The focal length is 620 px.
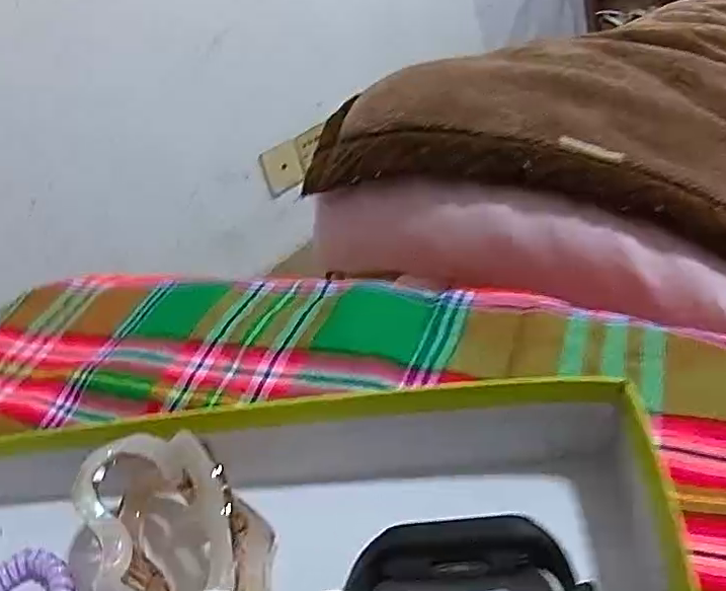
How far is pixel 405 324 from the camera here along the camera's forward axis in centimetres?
26.0

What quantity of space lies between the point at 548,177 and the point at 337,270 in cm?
17.9

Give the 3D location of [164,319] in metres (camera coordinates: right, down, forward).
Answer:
(-0.100, 0.010, 0.306)

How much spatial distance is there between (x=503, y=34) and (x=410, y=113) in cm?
141.3

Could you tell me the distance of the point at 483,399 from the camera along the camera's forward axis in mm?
182

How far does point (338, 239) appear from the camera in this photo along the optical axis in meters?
0.451

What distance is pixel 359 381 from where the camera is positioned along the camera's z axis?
237 millimetres

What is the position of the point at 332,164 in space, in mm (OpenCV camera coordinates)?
(-20, -97, 453)

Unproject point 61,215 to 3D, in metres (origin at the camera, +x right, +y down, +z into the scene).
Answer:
(-0.448, -0.142, 0.873)

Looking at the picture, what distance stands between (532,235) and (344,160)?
153 millimetres

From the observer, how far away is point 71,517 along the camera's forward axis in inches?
8.25

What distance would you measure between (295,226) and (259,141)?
194mm

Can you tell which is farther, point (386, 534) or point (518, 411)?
point (518, 411)

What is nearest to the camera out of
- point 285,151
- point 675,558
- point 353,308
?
point 675,558

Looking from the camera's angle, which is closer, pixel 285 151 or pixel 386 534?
pixel 386 534

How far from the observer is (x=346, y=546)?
0.583ft

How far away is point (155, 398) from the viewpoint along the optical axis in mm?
258

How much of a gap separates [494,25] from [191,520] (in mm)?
1710

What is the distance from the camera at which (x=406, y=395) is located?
0.186 m

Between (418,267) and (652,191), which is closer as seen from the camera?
(652,191)

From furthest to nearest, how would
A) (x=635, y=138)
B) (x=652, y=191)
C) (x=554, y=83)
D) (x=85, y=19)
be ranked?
(x=85, y=19) > (x=554, y=83) > (x=635, y=138) > (x=652, y=191)

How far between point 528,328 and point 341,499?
0.105 meters

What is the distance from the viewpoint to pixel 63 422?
0.857 feet
